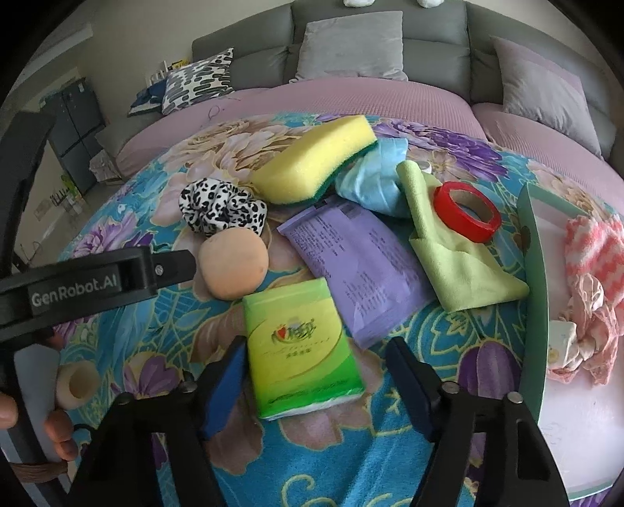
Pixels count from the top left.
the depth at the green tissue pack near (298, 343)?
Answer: 4.1 inches
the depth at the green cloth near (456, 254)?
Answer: 4.8 inches
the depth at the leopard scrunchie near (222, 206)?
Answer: 6.4 inches
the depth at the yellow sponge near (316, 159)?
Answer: 5.9 inches
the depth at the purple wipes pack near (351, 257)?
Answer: 5.5 inches
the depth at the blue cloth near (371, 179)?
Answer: 5.8 inches
